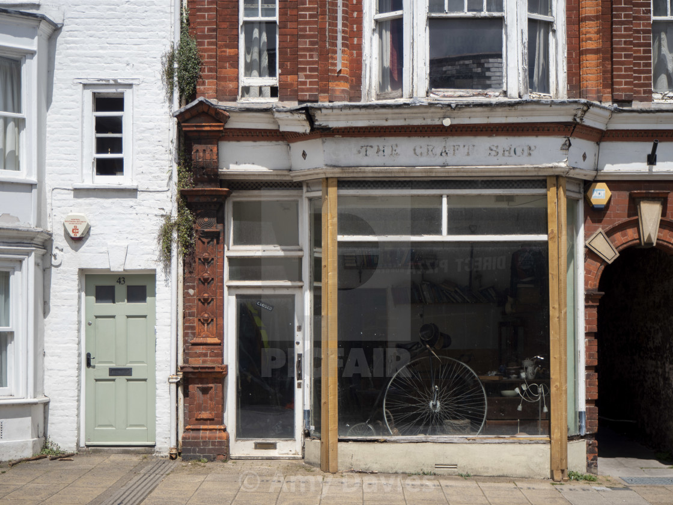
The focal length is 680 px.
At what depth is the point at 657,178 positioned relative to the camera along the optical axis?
840cm

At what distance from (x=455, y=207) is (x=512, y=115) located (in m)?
1.25

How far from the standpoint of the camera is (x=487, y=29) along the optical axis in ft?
27.2

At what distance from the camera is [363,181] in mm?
8320

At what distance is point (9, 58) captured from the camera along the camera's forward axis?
8.62 m

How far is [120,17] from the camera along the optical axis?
28.9 ft

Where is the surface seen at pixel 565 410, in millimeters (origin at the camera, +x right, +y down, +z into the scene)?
(2717, 1874, 8102)

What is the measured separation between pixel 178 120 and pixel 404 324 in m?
3.82

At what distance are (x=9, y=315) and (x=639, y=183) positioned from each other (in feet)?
26.4

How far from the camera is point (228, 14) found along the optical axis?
871cm

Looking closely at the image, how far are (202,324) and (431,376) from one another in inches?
115

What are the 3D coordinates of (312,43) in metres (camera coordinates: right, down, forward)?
(-0.30, -2.59, 8.45)

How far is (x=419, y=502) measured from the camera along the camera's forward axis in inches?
280

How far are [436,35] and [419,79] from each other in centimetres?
61

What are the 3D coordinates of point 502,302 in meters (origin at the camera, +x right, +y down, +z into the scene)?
(2.03, 0.61, 8.31)

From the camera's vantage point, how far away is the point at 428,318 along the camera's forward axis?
27.3 ft

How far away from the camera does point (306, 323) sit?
8.55m

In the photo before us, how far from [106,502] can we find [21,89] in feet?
17.1
